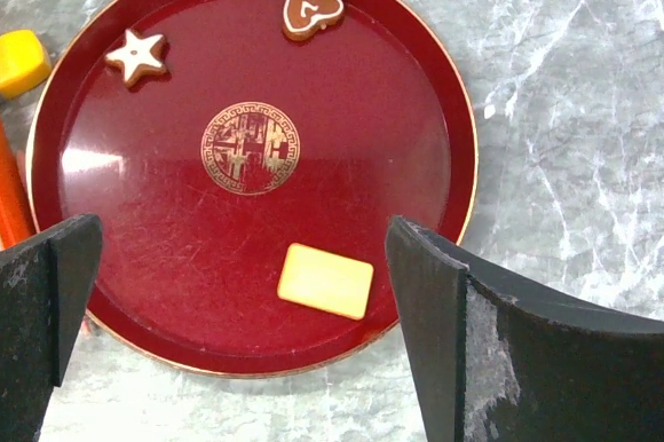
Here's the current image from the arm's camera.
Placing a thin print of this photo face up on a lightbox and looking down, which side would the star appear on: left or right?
left
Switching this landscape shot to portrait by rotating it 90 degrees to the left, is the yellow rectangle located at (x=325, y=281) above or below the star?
above
